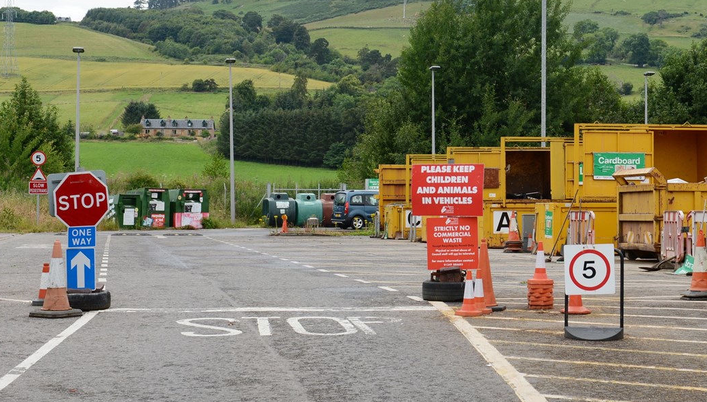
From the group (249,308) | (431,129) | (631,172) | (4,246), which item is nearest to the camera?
(249,308)

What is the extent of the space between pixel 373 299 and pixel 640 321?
13.9ft

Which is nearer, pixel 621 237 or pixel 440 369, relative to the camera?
pixel 440 369

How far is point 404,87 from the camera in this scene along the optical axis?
5921 cm

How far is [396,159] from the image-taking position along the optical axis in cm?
5949

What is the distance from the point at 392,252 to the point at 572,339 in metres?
19.9

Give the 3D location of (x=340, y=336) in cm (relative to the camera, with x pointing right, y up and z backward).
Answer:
(-13, -141, -1232)

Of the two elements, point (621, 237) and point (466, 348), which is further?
point (621, 237)

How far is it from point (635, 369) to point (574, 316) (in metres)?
3.61

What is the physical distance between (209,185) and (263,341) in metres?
59.4

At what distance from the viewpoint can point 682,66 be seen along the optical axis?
204 feet

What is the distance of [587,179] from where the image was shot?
28.2 m

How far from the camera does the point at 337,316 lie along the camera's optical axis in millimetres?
14206

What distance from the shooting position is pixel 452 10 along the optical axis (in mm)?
57622

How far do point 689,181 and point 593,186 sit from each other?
12.8ft

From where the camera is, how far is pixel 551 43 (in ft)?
186

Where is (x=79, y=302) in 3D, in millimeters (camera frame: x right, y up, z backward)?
(-3389, -1252, -14915)

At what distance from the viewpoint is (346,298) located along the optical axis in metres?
16.7

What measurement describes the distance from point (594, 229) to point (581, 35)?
32.4m

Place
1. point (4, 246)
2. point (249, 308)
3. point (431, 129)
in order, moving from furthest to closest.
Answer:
point (431, 129) > point (4, 246) > point (249, 308)

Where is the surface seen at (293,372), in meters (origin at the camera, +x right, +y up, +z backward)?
(-0.50, -1.45, -10.00)

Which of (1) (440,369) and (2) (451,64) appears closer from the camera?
(1) (440,369)

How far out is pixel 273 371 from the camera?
33.0ft
